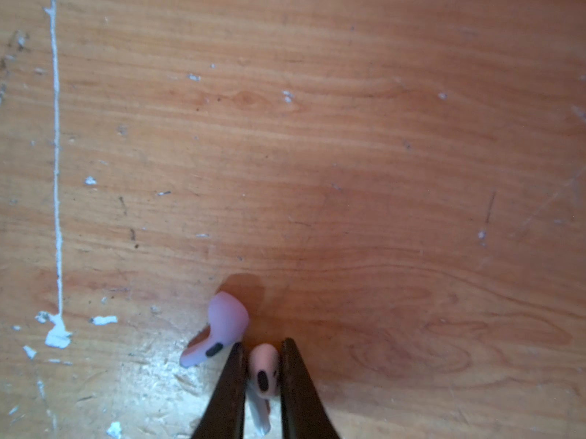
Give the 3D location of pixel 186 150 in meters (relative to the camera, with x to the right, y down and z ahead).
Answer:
(-0.042, -0.026, 0.092)

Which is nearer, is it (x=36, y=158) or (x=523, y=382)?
(x=36, y=158)

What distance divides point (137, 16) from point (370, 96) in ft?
0.31

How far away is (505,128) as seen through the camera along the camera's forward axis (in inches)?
4.02

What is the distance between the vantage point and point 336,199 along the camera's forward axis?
0.322 feet

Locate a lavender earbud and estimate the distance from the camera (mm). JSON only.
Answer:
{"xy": [227, 323], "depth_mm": 86}

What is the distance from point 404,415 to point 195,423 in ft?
0.28

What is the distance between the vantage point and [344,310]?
10.1 centimetres

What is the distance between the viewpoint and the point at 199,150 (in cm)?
9.2

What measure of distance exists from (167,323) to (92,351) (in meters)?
0.03

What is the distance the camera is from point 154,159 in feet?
0.30

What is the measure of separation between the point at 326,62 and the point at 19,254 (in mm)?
143

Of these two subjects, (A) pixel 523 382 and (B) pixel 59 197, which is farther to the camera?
(A) pixel 523 382

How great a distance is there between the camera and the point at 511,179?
0.339 feet

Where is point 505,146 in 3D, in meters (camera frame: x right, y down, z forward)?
(0.079, -0.026, 0.102)

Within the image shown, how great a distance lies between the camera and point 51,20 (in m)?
0.08

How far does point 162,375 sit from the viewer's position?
96 millimetres

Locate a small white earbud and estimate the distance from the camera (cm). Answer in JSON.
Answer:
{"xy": [263, 370], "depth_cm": 8.8}
